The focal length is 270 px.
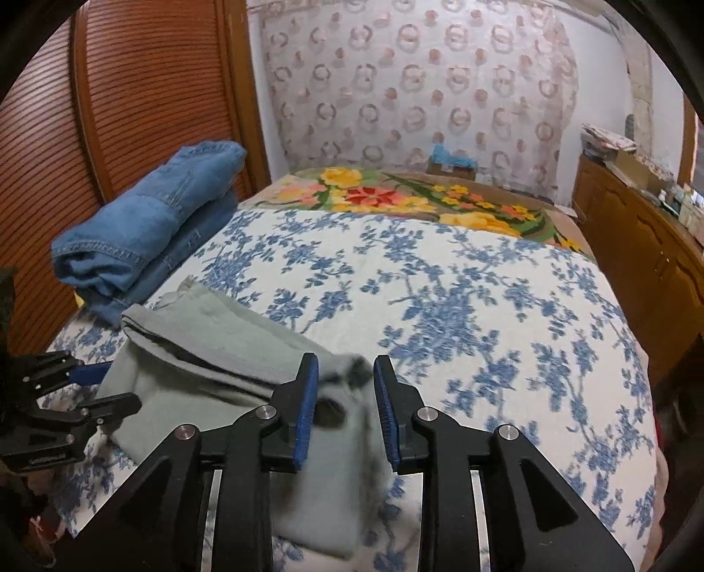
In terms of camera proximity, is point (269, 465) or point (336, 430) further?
point (336, 430)

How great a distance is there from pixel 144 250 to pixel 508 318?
0.361 m

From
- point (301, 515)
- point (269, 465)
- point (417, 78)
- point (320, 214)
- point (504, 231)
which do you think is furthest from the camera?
point (417, 78)

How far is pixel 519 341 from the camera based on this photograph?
180mm

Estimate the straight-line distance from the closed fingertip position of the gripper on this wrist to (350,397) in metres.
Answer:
0.033

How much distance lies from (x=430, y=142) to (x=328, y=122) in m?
0.775

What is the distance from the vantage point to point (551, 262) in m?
0.246

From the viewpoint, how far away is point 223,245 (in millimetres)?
322

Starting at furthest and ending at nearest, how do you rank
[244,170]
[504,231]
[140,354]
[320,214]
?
[244,170] → [504,231] → [320,214] → [140,354]

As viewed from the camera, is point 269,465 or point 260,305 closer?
point 269,465

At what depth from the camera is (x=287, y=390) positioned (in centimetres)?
9.1

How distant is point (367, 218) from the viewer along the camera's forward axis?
328mm

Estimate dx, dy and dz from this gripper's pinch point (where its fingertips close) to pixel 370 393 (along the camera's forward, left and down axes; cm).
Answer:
(2.8, -1.5, 2.5)

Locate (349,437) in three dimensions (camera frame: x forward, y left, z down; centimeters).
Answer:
(13.5, -0.3, 8.1)

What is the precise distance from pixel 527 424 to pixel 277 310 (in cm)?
21.3

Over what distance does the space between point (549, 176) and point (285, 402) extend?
215.3 cm

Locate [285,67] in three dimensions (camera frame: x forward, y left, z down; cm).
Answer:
(150.4, 44.5, -169.7)

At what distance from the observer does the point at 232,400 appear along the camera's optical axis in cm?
15.3

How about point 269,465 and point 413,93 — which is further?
point 413,93

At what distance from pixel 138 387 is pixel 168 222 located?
184mm

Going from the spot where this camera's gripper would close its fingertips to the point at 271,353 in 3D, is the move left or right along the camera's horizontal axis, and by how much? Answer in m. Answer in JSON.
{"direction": "left", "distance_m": 0.052}

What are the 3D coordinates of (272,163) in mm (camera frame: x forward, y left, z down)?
(2070, 614, -1084)

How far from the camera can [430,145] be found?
5.438 ft

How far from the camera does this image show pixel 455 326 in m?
0.199

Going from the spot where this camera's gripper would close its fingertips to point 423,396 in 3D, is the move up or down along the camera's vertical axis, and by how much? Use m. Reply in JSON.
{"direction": "down", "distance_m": 0.031}

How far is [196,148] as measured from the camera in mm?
329

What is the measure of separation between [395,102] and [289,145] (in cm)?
92.7
